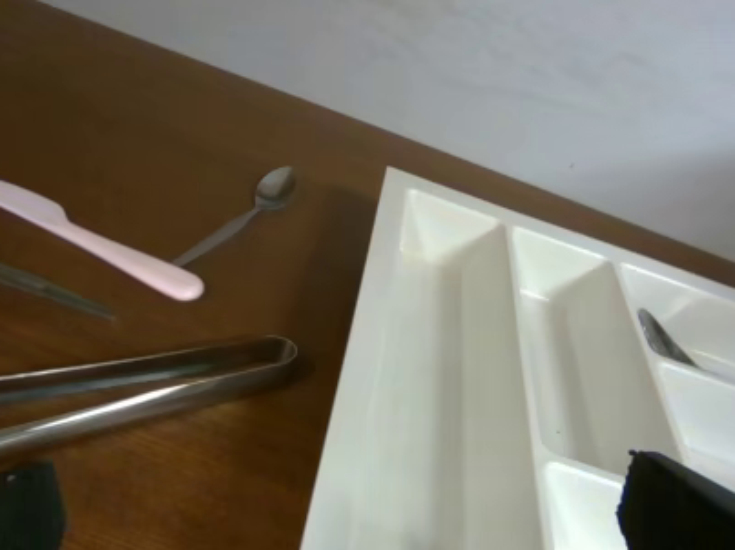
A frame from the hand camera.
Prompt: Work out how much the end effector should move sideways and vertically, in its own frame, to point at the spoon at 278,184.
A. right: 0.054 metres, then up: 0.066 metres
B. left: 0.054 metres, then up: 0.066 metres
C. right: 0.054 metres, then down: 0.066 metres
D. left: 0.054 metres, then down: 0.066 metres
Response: D

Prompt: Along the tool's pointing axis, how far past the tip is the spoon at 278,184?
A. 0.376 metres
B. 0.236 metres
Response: A

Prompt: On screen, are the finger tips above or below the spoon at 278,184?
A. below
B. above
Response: A

